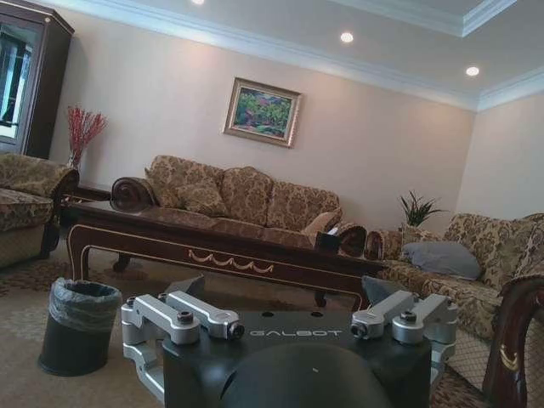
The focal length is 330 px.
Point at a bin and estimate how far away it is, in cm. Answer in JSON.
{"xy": [78, 325], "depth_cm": 112.2}
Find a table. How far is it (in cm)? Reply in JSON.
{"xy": [212, 246], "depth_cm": 174.9}
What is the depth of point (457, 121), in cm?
406.9
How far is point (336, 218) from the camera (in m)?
3.152
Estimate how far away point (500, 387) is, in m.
1.438
